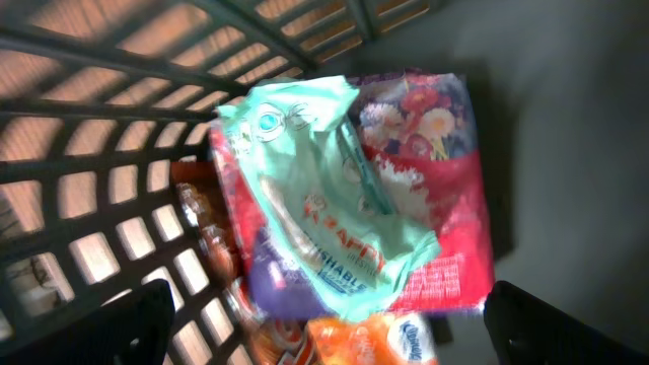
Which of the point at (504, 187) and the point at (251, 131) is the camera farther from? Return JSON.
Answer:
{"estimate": "point at (504, 187)"}
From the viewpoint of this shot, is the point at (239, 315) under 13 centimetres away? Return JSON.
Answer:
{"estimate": false}
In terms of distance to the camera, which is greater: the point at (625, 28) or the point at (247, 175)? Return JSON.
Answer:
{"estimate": "point at (625, 28)"}
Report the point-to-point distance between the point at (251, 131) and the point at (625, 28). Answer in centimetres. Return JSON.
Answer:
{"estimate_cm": 20.0}
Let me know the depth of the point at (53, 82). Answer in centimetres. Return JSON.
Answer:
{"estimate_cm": 9.7}
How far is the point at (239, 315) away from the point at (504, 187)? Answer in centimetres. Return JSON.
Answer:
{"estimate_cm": 18.1}
